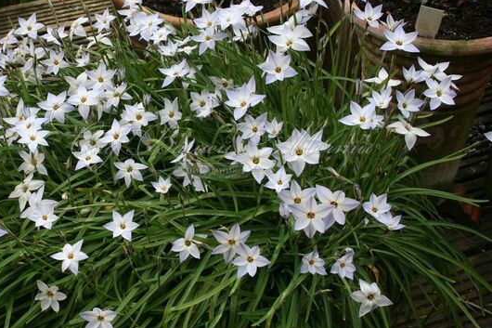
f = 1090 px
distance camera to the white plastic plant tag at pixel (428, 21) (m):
1.6
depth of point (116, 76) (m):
1.5
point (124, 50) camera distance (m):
1.6
